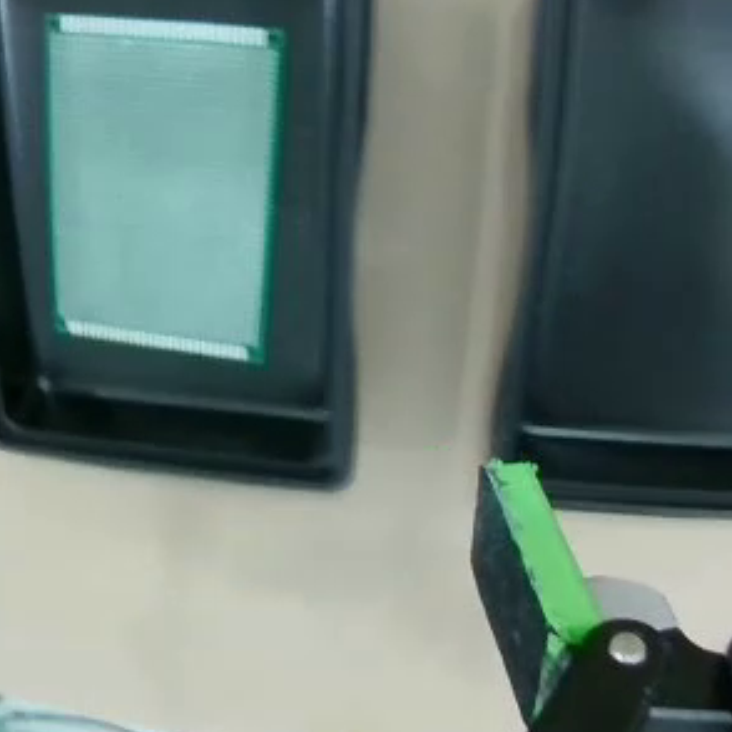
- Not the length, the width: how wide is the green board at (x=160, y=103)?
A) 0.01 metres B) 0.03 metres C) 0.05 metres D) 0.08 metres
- D
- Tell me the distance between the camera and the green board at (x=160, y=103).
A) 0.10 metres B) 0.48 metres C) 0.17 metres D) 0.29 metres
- D
